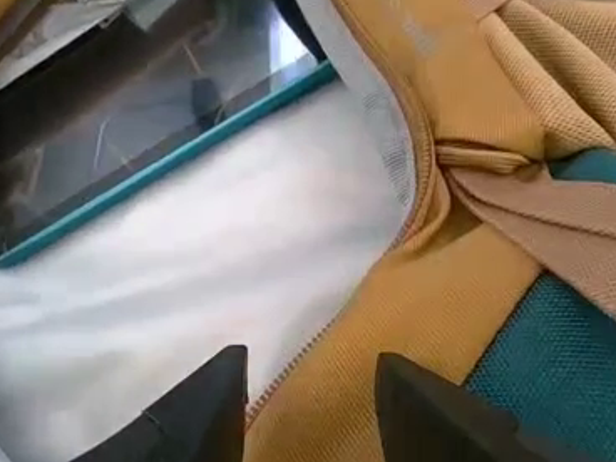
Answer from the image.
> How far in the gripper's pointing direction does the teal-edged dark tablet located at (146, 123) lie beyond the fingertips?
15.5 cm
> Horizontally speaking, is the teal-edged dark tablet located at (146, 123) right of the tool tip?
no
> vertical gripper-frame offset to the teal-edged dark tablet located at (146, 123)?
4.2 cm up
